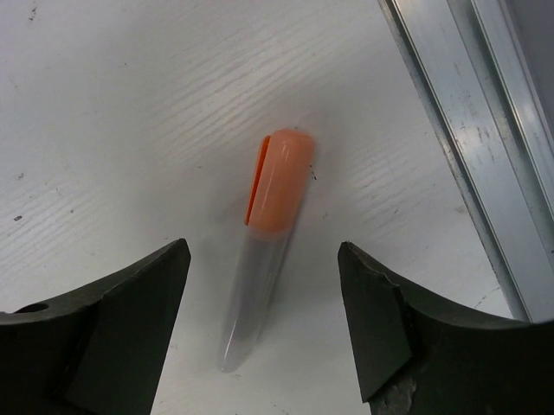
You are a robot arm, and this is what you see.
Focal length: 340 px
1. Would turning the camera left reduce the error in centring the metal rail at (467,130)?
no
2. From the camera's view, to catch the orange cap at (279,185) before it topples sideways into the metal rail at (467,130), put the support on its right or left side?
right
